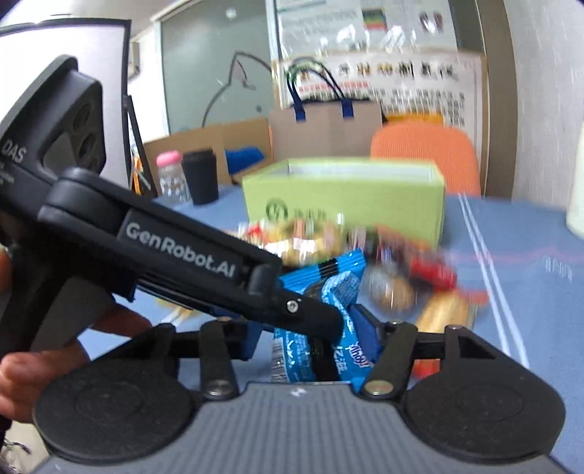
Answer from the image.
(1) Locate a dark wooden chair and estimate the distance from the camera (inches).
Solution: not in frame
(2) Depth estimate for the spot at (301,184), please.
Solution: 14.1 in
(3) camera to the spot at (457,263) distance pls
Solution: 11.5 in
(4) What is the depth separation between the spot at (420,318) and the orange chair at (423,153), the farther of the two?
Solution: 21.6 in
